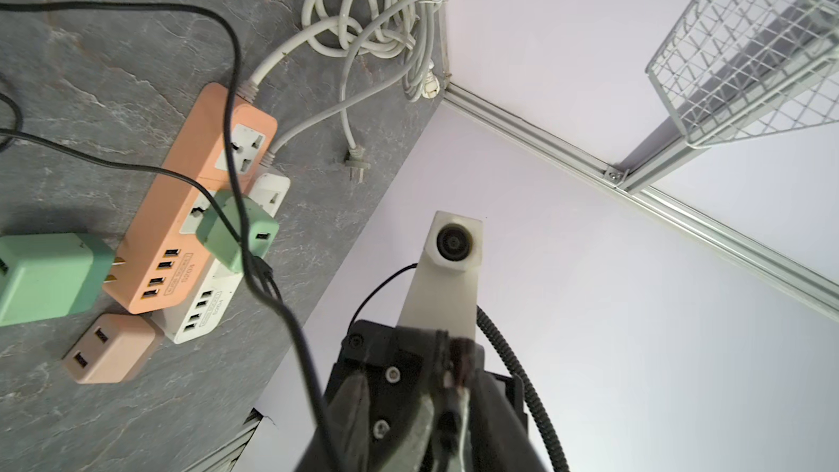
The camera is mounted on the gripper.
The orange power strip sideways from the fingers: how far? Use centimeters. Return JSON. Use signs: + is right.
Answer:
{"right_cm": -16.9}
Camera distance of the orange power strip? Use centimeters. Return JSON.
Answer:
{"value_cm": 24.3}
If I wanted my jaws lined up with the spare green adapter, how far would I slide sideways? Use centimeters. Return JSON. Positive means right.
Answer:
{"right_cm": -19.6}
how far ahead of the gripper tips is the spare green adapter along its axis
Use centimeters. Return JSON.
Answer:
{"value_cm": 8.7}
